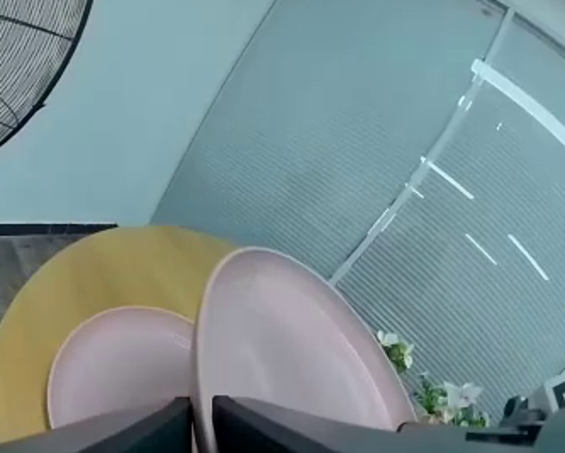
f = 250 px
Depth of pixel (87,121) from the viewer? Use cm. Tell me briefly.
The camera sees pixel (87,121) at a depth of 94.6 cm.
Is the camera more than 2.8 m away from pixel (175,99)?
no
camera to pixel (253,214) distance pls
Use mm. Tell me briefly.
Pixel (253,214) has a depth from the camera of 1306 mm.
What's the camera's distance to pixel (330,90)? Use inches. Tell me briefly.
Along the camera's viewing axis, pixel (330,90) is 48.3 in out.
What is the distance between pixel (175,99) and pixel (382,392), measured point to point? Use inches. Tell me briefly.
The distance of pixel (175,99) from pixel (382,392) is about 57.6 in.
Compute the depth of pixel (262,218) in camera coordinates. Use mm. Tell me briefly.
Along the camera's viewing axis, pixel (262,218) is 1292 mm out.
